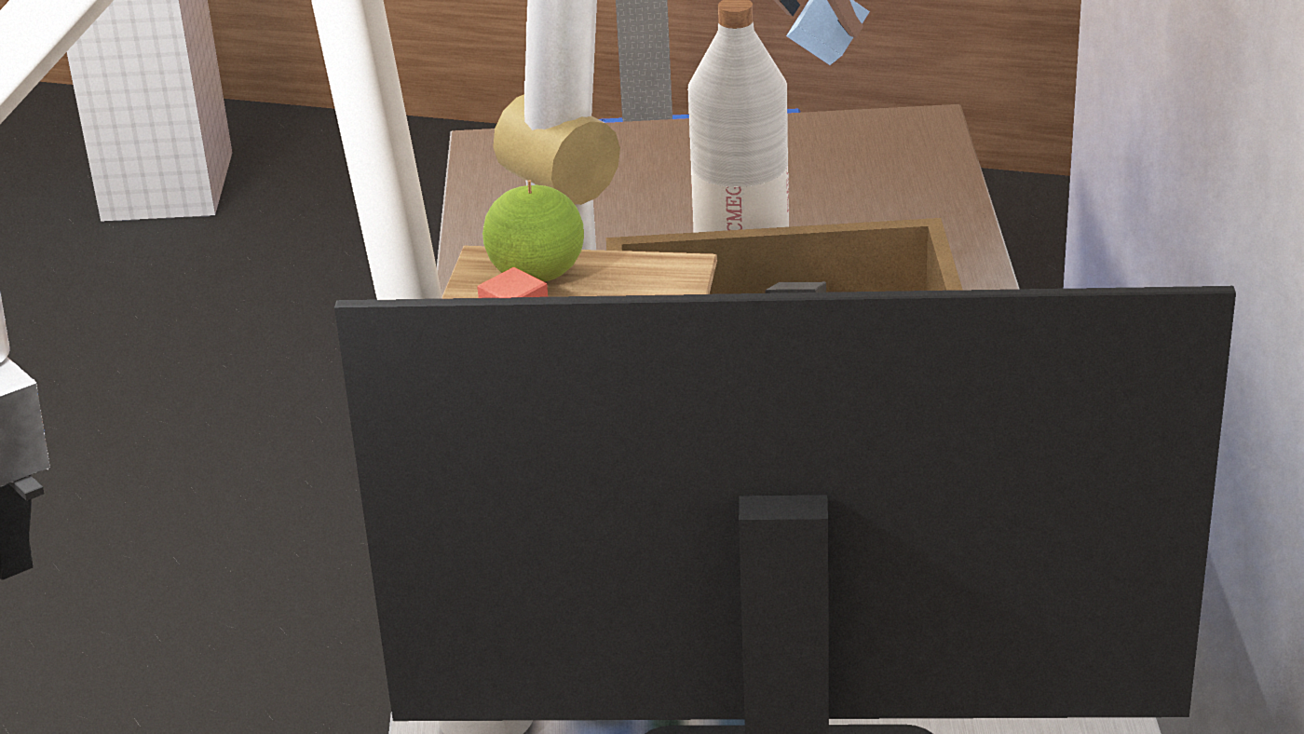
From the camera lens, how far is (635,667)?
1.507 metres

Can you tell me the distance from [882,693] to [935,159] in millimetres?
983

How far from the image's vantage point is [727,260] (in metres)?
2.033

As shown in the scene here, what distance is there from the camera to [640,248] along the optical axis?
202.2cm

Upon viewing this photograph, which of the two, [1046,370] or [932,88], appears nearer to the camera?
[1046,370]

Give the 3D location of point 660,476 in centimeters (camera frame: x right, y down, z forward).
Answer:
(0.6, 6.8, 142.1)

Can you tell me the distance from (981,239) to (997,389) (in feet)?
2.886

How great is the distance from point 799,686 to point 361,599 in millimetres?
1857

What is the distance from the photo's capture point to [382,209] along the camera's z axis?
1408 millimetres

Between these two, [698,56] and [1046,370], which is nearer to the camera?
[1046,370]

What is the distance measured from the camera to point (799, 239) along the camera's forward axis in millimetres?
2024

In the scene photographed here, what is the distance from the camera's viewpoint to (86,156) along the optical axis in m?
4.468

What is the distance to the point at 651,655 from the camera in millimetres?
1501

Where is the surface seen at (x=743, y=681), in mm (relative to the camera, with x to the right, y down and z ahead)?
(60, 204, 1475)

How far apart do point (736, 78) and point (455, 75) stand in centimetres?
255.5

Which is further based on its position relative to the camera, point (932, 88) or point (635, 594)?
point (932, 88)

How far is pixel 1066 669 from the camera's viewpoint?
4.895ft
